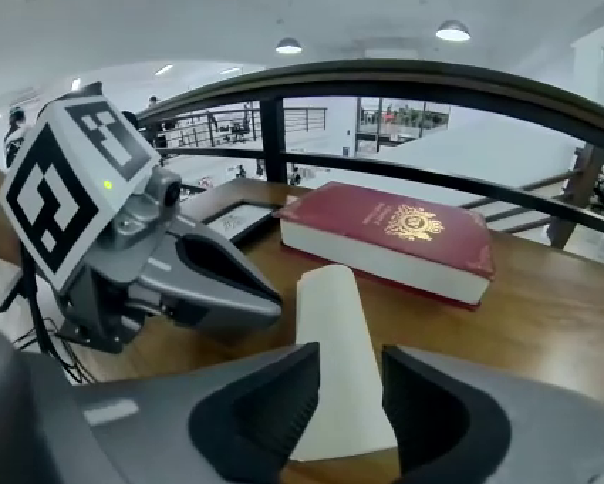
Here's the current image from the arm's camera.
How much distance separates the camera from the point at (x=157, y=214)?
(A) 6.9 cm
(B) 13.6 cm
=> (B) 13.6 cm
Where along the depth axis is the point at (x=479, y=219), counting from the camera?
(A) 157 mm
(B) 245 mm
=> (B) 245 mm
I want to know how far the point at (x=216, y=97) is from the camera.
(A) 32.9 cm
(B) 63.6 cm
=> (B) 63.6 cm
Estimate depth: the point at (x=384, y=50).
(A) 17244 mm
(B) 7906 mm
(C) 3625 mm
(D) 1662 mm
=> (C) 3625 mm
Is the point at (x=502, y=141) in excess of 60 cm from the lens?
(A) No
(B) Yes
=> (B) Yes
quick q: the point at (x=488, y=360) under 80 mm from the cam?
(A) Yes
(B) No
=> (B) No
